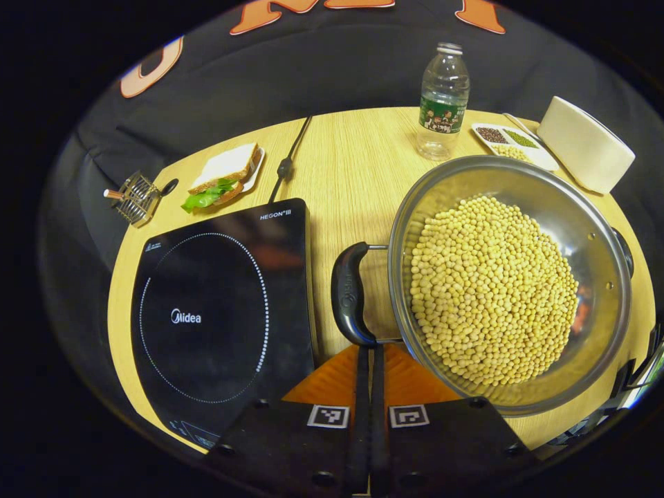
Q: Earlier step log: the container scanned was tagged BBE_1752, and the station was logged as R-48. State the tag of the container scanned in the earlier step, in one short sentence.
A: The scanned container was tagged BBE_1752.
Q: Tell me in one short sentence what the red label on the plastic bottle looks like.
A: The label on the bottle is mainly green, not red.
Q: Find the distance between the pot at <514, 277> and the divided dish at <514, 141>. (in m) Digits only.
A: 0.313
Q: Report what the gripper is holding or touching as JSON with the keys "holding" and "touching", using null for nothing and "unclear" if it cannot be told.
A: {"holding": null, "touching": "unclear"}
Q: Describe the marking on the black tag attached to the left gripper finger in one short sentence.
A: It is a square black-and-white fiducial marker.
